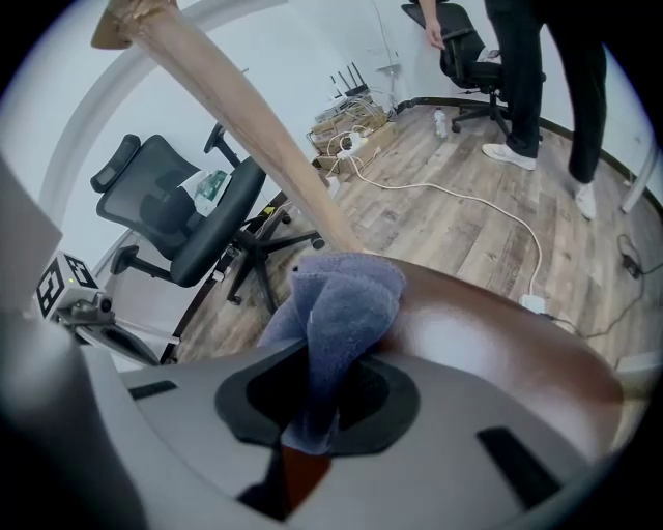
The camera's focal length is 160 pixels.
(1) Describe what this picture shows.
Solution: A fisheye view from a gripper shows a bluish-grey cloth held over a glossy brown surface, with black office chairs, cables and a standing person in the room behind.
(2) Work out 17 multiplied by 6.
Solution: 102
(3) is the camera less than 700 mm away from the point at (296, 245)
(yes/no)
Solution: no
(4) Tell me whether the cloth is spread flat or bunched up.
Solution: Bunched up
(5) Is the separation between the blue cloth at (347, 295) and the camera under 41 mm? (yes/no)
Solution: no
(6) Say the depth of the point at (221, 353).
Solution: around 795 mm
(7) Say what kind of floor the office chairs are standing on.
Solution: They are standing on a wood-look plank floor.
